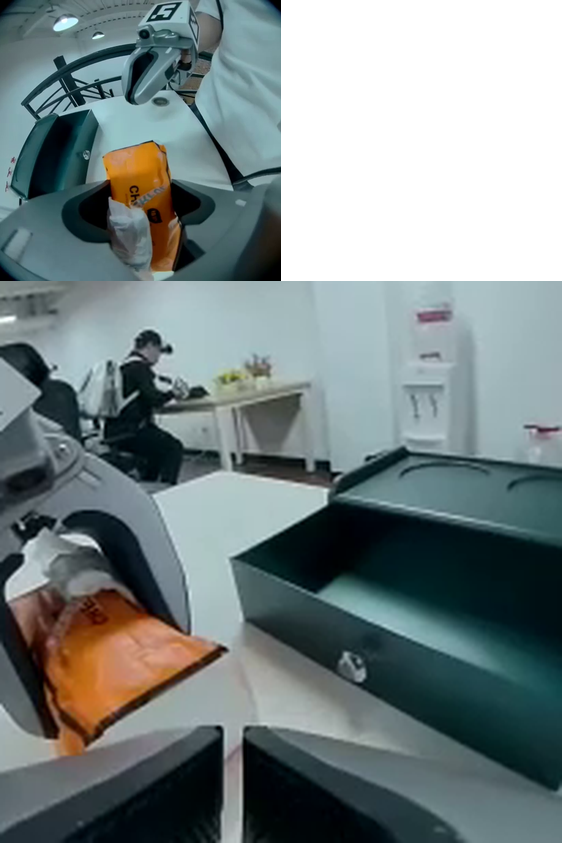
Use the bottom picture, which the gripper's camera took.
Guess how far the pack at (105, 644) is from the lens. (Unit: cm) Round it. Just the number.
18
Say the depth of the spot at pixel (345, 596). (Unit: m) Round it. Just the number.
0.36
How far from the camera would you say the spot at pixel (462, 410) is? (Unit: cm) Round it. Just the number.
238
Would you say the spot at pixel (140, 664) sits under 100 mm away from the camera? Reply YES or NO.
NO.
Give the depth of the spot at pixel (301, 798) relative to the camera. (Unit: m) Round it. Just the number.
0.08
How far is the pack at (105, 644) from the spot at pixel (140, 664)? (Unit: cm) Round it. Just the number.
2
